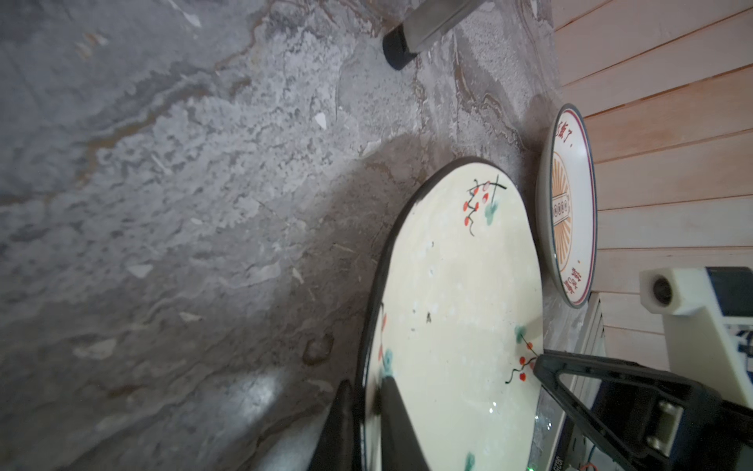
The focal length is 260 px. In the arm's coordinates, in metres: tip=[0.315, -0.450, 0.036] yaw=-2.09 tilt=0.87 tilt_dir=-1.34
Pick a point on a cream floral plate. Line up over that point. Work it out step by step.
Cream floral plate: at (456, 293)
Going straight down, the gripper lands at: (370, 390)
Error right in the picture: about 0.073 m
Error up in the picture: about 0.026 m
Picture right, in the arm's axes = (cos(yaw), sin(yaw)) = (cos(-2.09), sin(-2.09)) = (-0.496, -0.868)
Picture up, in the arm's axes = (-sin(yaw), cos(yaw)) = (0.868, -0.496)
Move = error right * picture right + error up * picture up = 0.073 * (-0.496, -0.868) + 0.026 * (0.868, -0.496) = (-0.014, -0.076) m
Goal = tip + move = (0.315, -0.450) + (-0.014, -0.076) = (0.301, -0.526) m
Distance to move = sqrt((-0.014)^2 + (-0.076)^2) = 0.077 m
Lined up before moving (within 0.02 m)? 0.077 >= 0.02, so no
